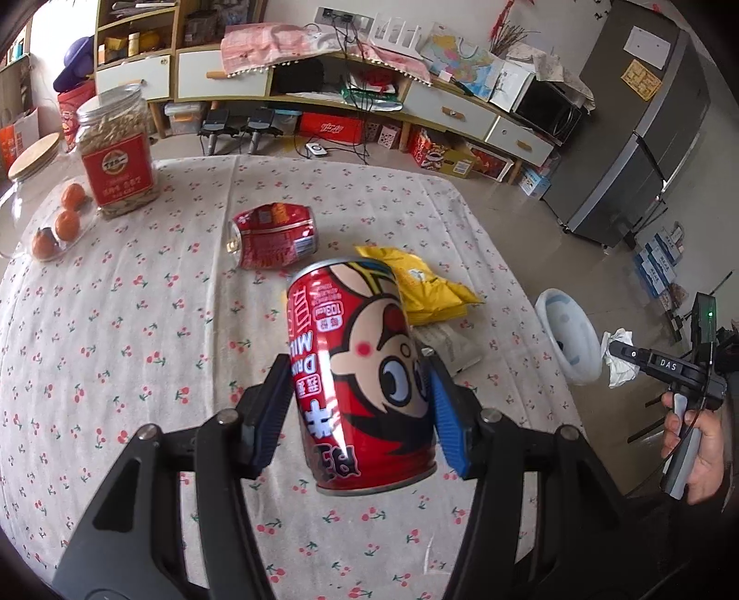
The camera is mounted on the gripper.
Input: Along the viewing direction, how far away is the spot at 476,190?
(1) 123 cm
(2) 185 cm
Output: 1
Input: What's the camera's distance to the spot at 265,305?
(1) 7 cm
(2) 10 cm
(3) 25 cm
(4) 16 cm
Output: 3
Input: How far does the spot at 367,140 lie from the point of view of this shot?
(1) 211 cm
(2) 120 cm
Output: 2
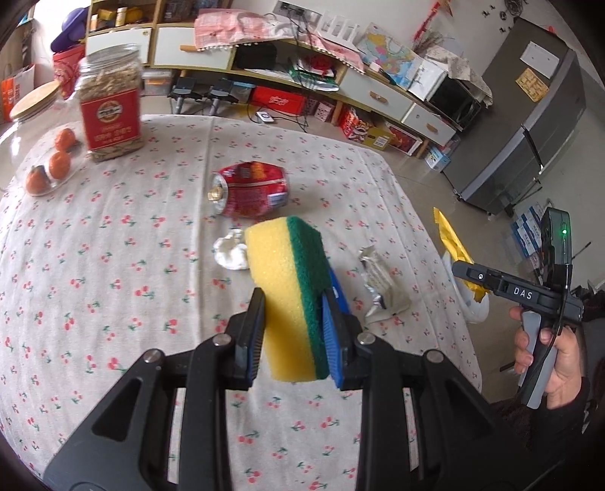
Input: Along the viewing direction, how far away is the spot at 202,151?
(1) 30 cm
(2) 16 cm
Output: 1
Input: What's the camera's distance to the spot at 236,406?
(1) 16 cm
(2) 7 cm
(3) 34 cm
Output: 1
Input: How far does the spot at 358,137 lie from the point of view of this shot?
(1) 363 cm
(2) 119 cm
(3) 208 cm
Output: 2
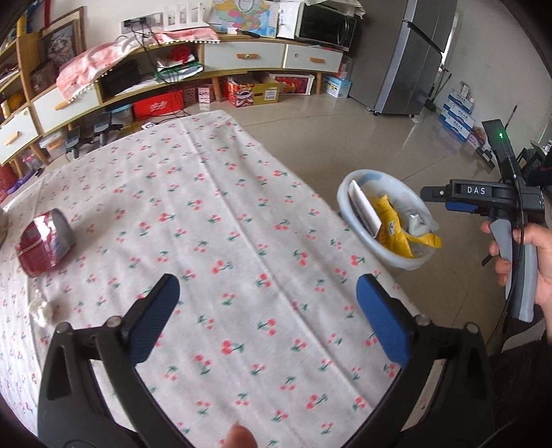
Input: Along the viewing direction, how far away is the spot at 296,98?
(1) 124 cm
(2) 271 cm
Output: 1
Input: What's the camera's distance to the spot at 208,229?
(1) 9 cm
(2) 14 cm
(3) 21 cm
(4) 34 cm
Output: 3
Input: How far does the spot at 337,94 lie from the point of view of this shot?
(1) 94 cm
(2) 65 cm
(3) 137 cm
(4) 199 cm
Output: 3
